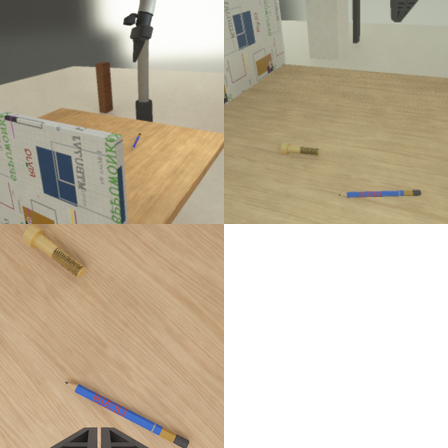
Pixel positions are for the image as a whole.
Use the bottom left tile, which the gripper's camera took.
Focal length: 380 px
Tell me how far into the scene pixel (79, 390) sits, measured from the camera. No need to be exact.
42 centimeters

From the camera's point of view, is the pencil at pixel (130, 415) more than 20 centimeters away? True or false?
true

For this image, determine the depth of the bolt at pixel (52, 250). No need to be exact.
44 centimeters

In this image, is pixel (11, 225) over 37 centimeters away from the camera? True or false?
true

